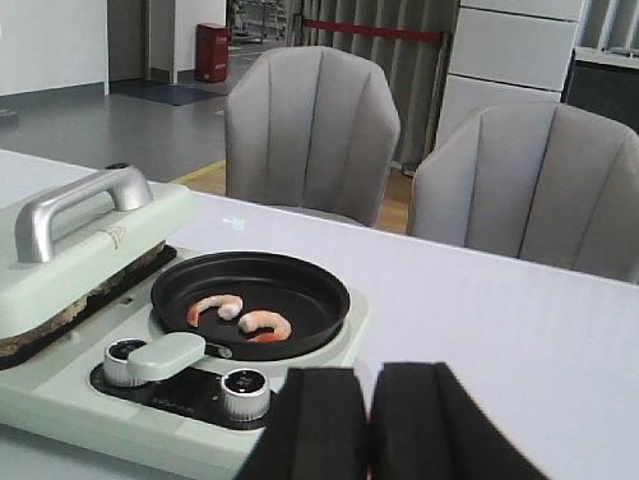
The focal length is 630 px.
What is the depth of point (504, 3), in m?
3.053
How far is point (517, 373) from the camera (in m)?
0.613
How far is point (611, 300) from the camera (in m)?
0.798
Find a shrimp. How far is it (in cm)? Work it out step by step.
Location: (259, 319)
Edges: (239, 326), (290, 326)
Size in pixels = 290 - 239 = 51 px
Actual size ≈ 4.1 cm
Distance = focal length · actual size / size in pixels = 630 · 4.1 / 51 = 50.6 cm
